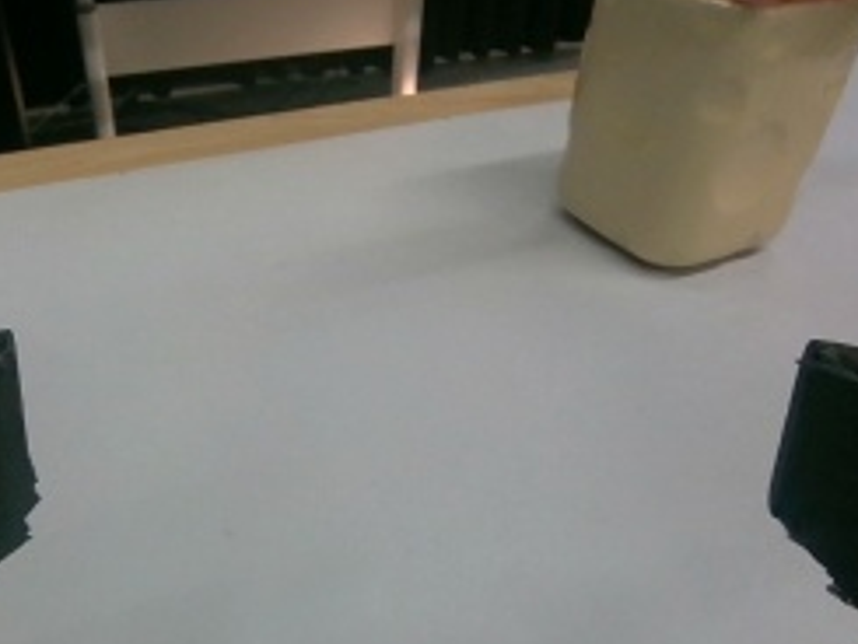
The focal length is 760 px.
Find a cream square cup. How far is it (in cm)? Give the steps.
Location: (712, 75)
Edge pixels: (680, 262), (734, 2)
Apparent size = sqrt((734 - 680)**2 + (262 - 2)**2) = 266 px
True size ~ 10.2 cm
Distance from the camera = focal length * true size / apparent size = 760 * 10.2 / 266 = 29.1 cm
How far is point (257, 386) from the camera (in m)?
0.26
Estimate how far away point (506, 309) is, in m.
0.30
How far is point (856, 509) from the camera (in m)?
0.08
